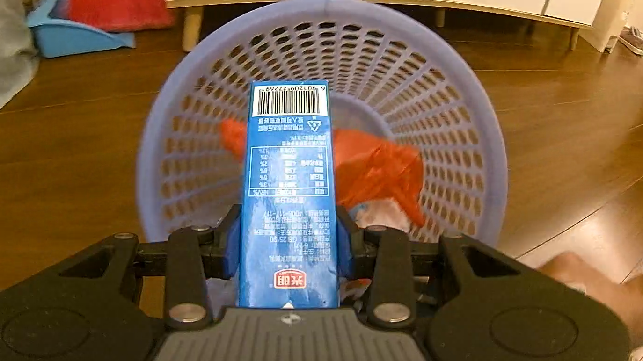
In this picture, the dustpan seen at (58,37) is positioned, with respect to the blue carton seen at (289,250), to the left.
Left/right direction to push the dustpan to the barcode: right.
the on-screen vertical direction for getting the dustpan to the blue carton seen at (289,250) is down
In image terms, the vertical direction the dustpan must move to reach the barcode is down.
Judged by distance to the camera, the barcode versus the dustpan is closer.
